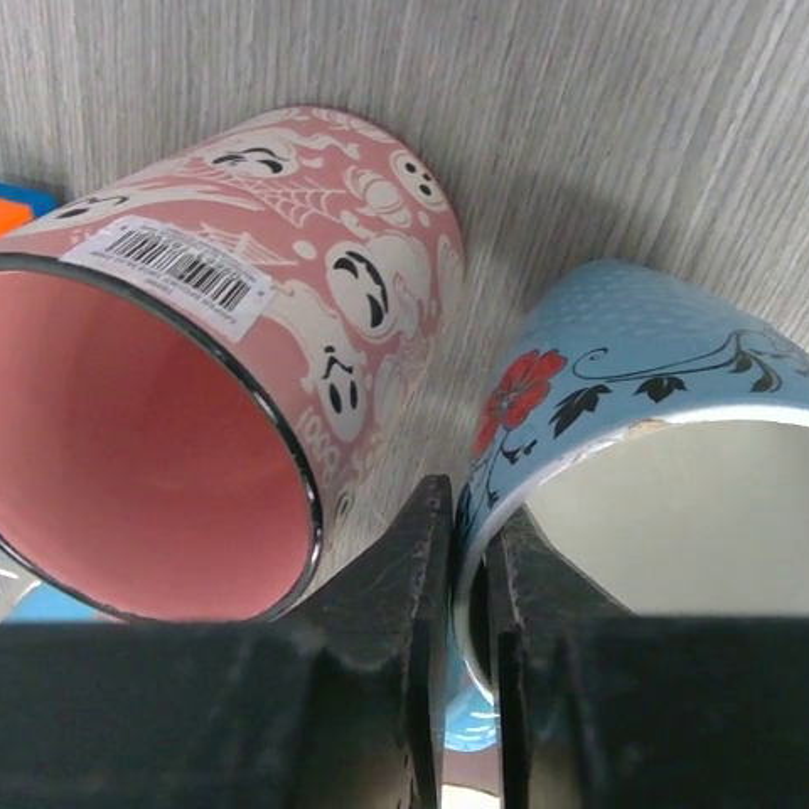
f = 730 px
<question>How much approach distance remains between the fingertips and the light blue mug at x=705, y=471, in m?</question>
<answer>0.02 m in the pointing direction.</answer>
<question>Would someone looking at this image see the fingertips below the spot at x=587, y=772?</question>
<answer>No.</answer>
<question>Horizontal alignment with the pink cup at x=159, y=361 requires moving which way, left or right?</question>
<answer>That's left.</answer>
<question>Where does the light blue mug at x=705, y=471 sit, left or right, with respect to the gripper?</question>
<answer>I'm going with right.</answer>
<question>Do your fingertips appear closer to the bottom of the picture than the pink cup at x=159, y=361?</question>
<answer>Yes.</answer>
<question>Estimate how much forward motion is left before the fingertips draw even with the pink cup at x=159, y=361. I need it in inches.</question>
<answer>2 in along the approach axis.</answer>
